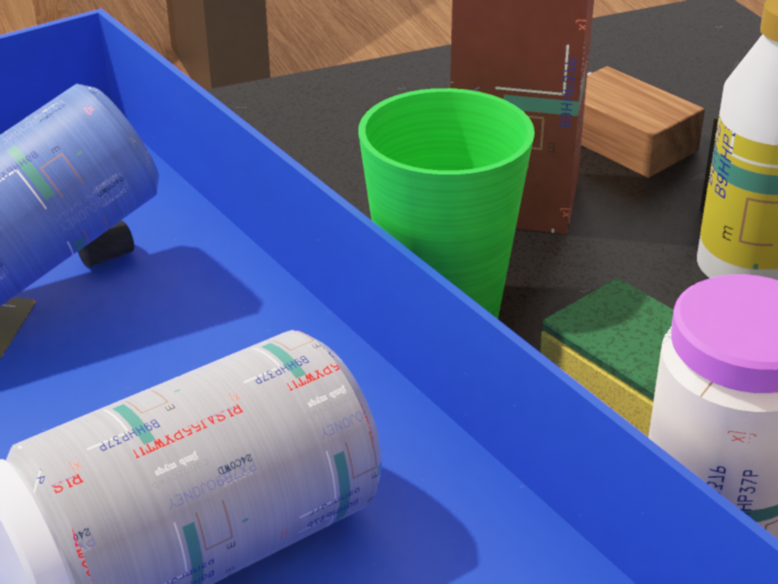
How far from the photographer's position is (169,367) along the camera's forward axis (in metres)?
0.660

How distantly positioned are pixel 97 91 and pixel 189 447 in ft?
0.786

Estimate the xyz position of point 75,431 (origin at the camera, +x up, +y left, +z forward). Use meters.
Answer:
(-0.053, 0.118, 0.502)

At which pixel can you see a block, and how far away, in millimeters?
(638, 123), 804 millimeters

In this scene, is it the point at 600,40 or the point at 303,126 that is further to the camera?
the point at 600,40

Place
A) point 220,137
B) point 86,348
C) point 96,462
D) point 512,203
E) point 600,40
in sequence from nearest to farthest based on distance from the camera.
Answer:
point 96,462, point 512,203, point 86,348, point 220,137, point 600,40

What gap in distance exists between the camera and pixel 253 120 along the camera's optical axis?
2.860 ft

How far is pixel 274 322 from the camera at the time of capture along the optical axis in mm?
689

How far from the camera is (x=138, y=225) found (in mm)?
765

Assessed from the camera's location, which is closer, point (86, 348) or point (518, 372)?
point (518, 372)

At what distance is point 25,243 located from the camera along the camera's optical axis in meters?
0.642

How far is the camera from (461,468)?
600mm

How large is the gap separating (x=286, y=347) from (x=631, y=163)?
0.348 m

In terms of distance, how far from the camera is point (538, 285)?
72.0 centimetres

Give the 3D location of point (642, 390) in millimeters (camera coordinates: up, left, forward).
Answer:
(-45, -115, 602)

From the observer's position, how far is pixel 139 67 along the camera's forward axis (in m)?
0.804

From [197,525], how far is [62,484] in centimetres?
5.2

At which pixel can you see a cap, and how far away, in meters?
(108,245), 0.724 meters

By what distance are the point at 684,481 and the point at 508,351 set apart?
0.103m
